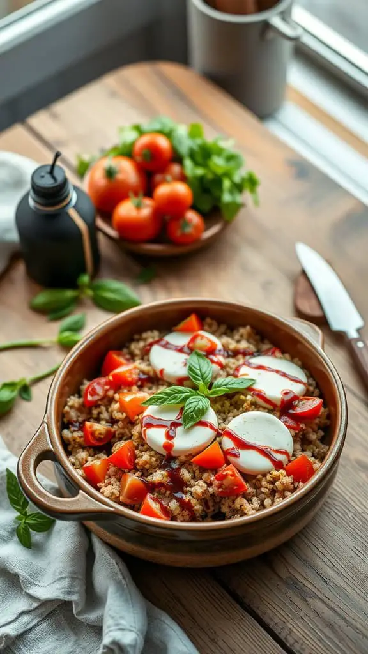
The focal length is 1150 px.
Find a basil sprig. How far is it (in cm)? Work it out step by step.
Location: (200, 393)
Edges: (142, 405), (255, 380)
Apparent size = √((255 − 142)² + (405 − 380)²) = 116 px
True size ≈ 9.1 cm
Depth = focal length × true size ÷ apparent size = 1150 × 9.1 ÷ 116 = 90.2 cm
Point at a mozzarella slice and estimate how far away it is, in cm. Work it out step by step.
Location: (175, 432)
Edges: (142, 427), (215, 435)
Apparent size = √((215 − 142)² + (435 − 427)²) = 73 px
True size ≈ 5.7 cm
Depth = focal length × true size ÷ apparent size = 1150 × 5.7 ÷ 73 = 89.8 cm
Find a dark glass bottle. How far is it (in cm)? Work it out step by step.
Location: (56, 228)
Edges: (55, 154), (66, 287)
Apparent size = √((66 − 55)² + (287 − 154)²) = 133 px
True size ≈ 11.9 cm
Depth = focal length × true size ÷ apparent size = 1150 × 11.9 ÷ 133 = 102.9 cm
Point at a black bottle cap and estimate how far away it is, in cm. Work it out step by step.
Location: (50, 184)
Edges: (46, 206), (55, 152)
Apparent size = √((55 − 46)² + (206 − 152)²) = 55 px
True size ≈ 4.8 cm
Depth = focal length × true size ÷ apparent size = 1150 × 4.8 ÷ 55 = 100.4 cm
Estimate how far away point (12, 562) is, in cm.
91.8
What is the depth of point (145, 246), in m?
1.095
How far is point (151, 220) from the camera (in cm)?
108.7
